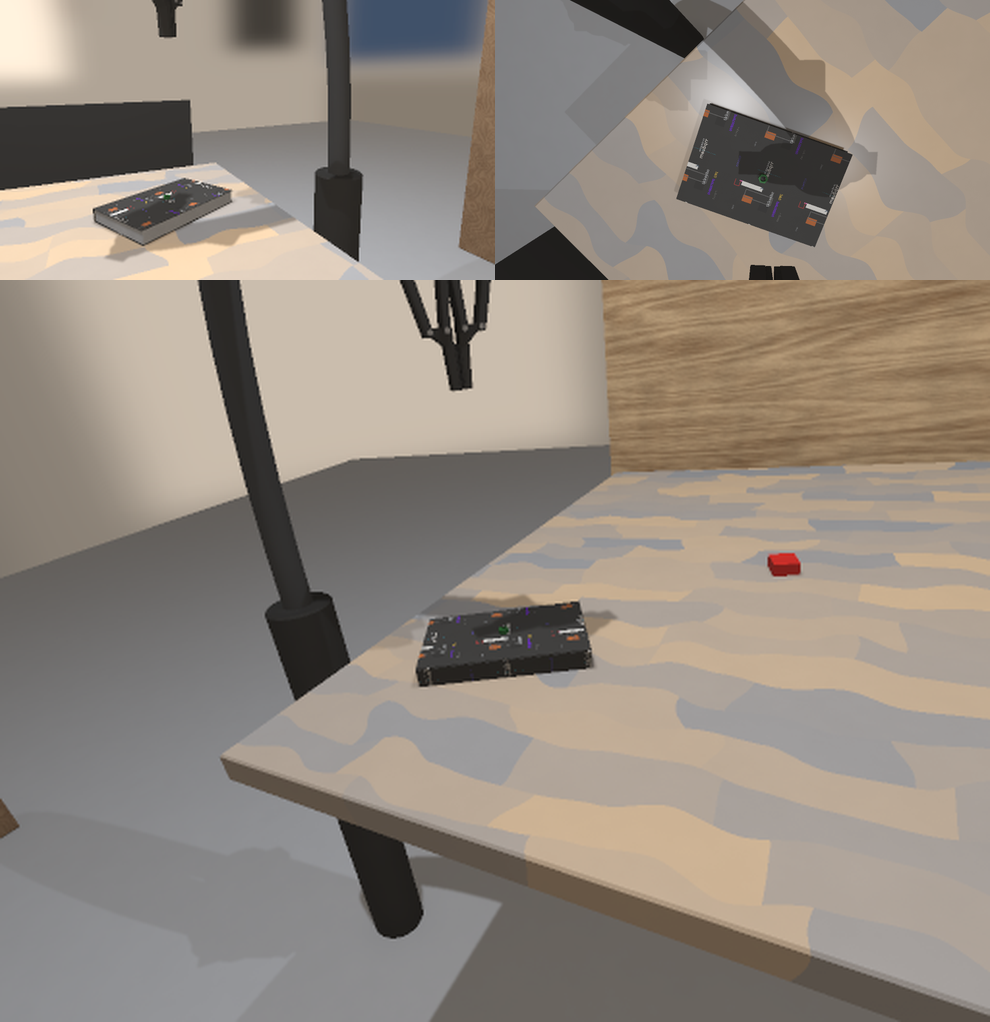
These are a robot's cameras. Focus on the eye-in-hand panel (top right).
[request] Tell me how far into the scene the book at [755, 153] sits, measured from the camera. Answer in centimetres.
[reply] I'd estimate 35.8 cm.
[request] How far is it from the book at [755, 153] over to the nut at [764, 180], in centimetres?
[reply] It comes to 3.3 cm.
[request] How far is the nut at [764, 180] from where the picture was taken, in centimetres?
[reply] 35.8 cm or so.
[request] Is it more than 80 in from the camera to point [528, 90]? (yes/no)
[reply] No
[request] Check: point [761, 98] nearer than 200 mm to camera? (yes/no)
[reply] No
